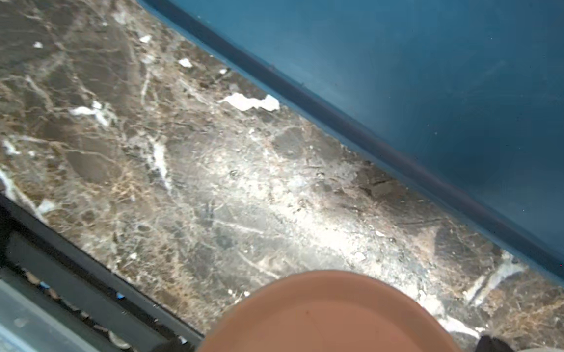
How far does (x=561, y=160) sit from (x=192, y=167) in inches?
7.25

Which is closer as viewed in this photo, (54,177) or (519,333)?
(519,333)

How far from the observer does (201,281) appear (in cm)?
20.7

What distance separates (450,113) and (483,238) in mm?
61

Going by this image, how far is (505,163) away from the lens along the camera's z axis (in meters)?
0.14

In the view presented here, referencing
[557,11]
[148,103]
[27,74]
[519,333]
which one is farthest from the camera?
[27,74]

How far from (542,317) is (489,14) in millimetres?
138

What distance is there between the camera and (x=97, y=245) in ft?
0.74

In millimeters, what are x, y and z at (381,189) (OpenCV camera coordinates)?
(51, 7, 163)

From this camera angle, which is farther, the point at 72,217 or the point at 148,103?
the point at 72,217

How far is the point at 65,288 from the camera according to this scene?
24.2 centimetres

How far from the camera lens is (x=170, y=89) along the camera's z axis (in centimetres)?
19.0

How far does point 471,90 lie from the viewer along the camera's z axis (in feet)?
0.45

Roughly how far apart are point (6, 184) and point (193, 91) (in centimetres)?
15.0

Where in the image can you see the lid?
(330, 344)

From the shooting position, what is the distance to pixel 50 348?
0.25m

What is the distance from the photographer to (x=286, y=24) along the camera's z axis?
16.0 cm

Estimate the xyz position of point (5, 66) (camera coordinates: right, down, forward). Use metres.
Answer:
(-0.165, -0.062, 0.221)
